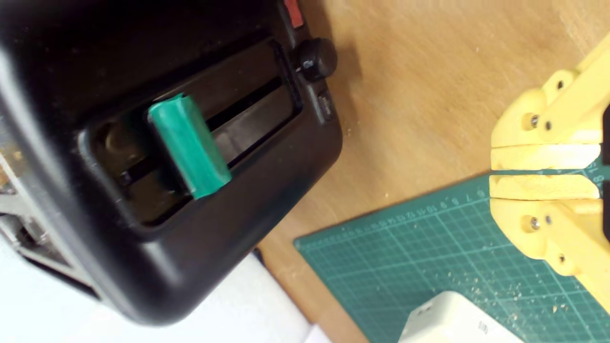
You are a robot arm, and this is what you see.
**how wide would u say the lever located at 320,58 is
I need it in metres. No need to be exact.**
It's about 0.04 m across.

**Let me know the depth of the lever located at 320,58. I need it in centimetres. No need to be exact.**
Maybe 30 cm.

